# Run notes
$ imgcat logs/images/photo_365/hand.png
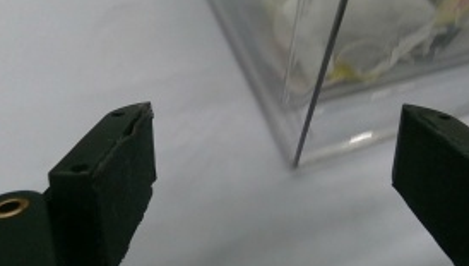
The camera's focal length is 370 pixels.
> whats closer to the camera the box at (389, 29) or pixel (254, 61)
the box at (389, 29)
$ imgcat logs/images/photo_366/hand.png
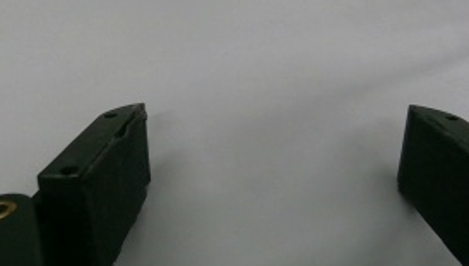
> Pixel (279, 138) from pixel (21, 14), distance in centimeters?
approx. 10.9 centimetres
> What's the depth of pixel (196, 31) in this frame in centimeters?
approx. 13.2 centimetres
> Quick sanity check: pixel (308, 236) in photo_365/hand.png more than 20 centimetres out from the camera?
no
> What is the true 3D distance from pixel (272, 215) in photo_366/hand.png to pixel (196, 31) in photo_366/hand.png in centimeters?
approx. 7.0 centimetres
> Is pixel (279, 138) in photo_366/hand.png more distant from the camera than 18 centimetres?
no
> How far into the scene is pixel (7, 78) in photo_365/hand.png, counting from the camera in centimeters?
approx. 17.4 centimetres
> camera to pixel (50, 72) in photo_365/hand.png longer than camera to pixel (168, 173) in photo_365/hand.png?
yes
